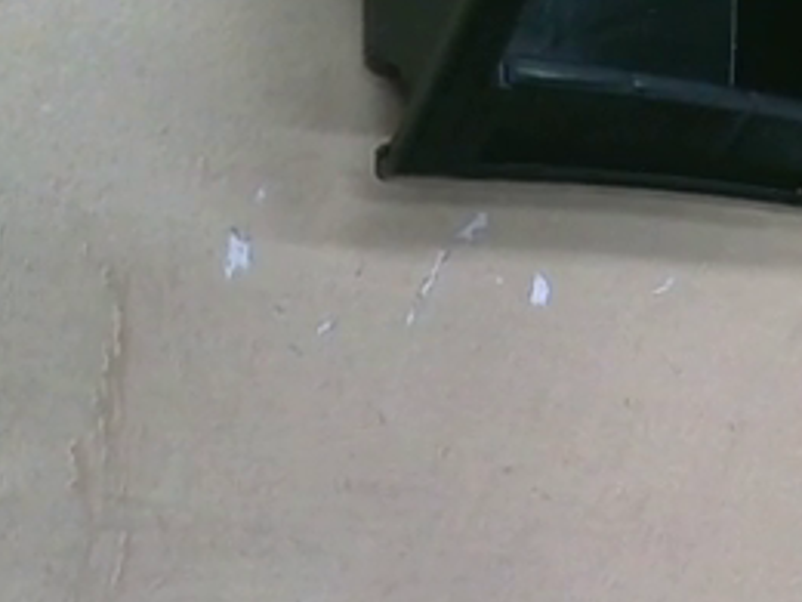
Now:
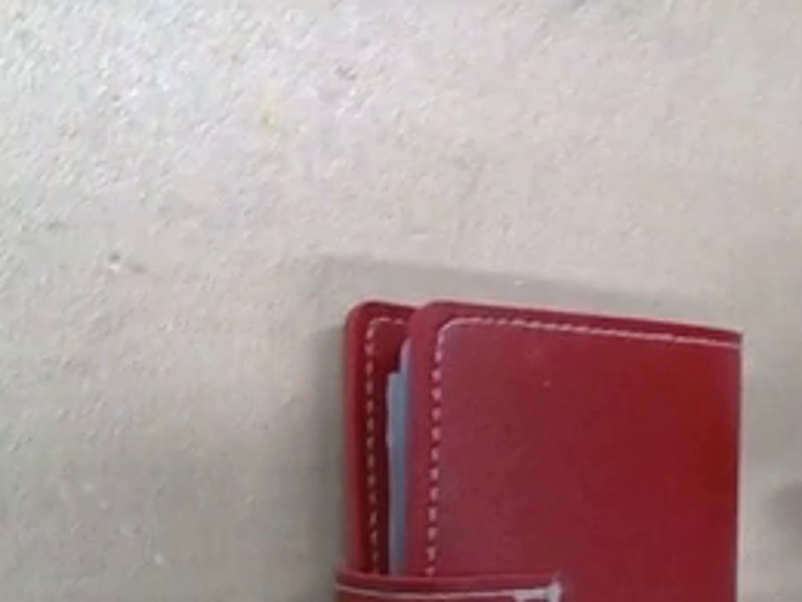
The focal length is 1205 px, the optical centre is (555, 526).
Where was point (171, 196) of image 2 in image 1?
[571, 451]
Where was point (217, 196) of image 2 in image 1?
[595, 451]
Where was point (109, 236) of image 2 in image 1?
[535, 477]
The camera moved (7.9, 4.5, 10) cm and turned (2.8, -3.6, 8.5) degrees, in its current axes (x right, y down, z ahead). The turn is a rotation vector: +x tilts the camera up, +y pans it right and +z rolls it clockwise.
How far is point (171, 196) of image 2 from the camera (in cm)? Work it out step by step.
Same point in image 1: (571, 451)
Lens distortion: small
Corrected for the turn = (571, 451) rotated by (-2.8, 3.6, -8.5) degrees = (640, 503)
Disparity in x = 640 - 171 = 469 px
Pixels from centre = 640 - 555 = 85 px
Depth = (focal length · move right - pixels from centre · move ahead) / disparity = (1205 · 7.9 - 85 · 10) / 469 = (9519.5 - 850) / 469 = 8669.5 / 469 = 18.5 cm
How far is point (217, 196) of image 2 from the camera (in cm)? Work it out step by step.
Same point in image 1: (595, 451)
Lens distortion: small
Corrected for the turn = (595, 451) rotated by (-2.8, 3.6, -8.5) degrees = (663, 499)
Disparity in x = 663 - 217 = 446 px
Pixels from centre = 663 - 555 = 108 px
Depth = (focal length · move right - pixels from centre · move ahead) / disparity = (1205 · 7.9 - 108 · 10) / 446 = (9519.5 - 1080) / 446 = 8439.5 / 446 = 18.9 cm
